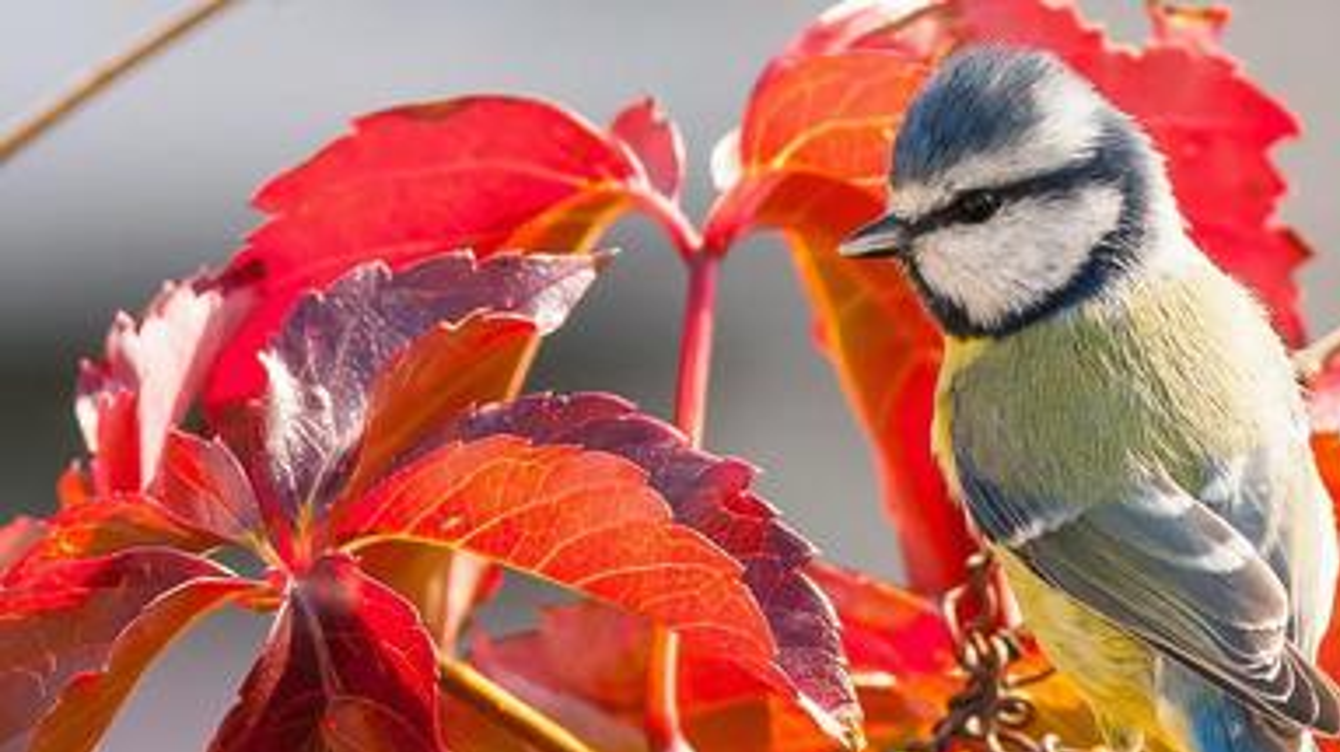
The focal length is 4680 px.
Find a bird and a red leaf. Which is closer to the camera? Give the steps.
Bird: at (1135, 480), depth ~ 54.6 cm
Red leaf: at (624, 533), depth ~ 44.5 cm
Compare the depths: 44.5 < 54.6
Closer: red leaf
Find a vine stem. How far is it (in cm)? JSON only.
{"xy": [694, 428], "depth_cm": 50.0}
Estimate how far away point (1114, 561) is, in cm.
53.6
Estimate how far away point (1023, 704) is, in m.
0.50
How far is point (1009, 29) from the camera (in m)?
0.53
